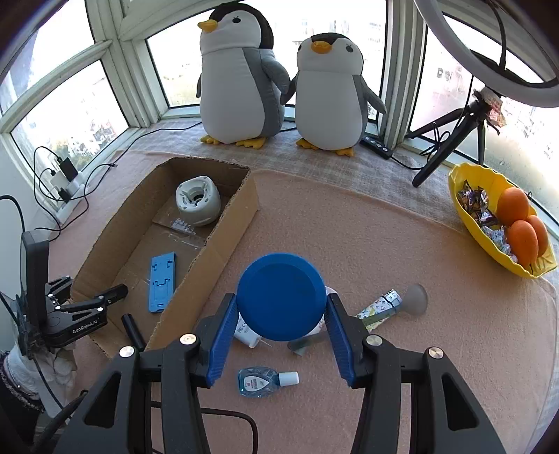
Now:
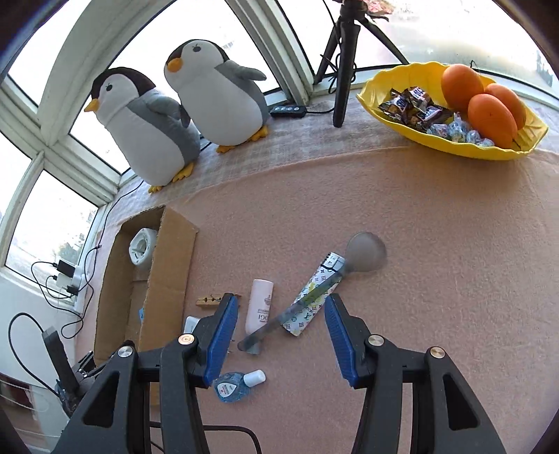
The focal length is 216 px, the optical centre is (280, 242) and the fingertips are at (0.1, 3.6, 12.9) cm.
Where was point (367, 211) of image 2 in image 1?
[422, 268]
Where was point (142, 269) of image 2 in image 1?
[179, 216]
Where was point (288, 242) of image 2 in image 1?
[355, 265]
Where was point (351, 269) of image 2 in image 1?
[404, 309]
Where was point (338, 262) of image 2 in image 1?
[396, 299]
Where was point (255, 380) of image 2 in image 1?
[291, 380]
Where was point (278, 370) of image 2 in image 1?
[313, 376]
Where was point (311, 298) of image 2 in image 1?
[369, 321]
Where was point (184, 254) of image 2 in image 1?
[241, 226]
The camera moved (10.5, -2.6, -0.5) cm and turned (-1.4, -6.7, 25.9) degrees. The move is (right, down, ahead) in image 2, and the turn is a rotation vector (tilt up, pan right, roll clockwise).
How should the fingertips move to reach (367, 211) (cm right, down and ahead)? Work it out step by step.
Same point in image 1: (422, 268)
Lens distortion: too large to triangulate
Depth by eye ≈ 20.4 cm
Right of the camera ≈ 8.7 cm
Down from the camera ≈ -3.1 cm
Offset = (right, down, depth) - fingertips = (8.7, -3.1, 20.4) - (0.1, 3.6, 12.9) = (8.6, -6.7, 7.5) cm
Between the fingers? no
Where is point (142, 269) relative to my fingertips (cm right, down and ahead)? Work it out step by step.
Same point in image 1: (179, 216)
Lens distortion: too large to triangulate
Depth by eye ≈ 25.6 cm
Right of the camera ≈ -19.3 cm
Down from the camera ≈ 3.7 cm
Offset = (right, down, depth) - fingertips = (-19.3, 3.7, 25.6) - (0.1, 3.6, 12.9) = (-19.4, 0.1, 12.7) cm
Between the fingers? no
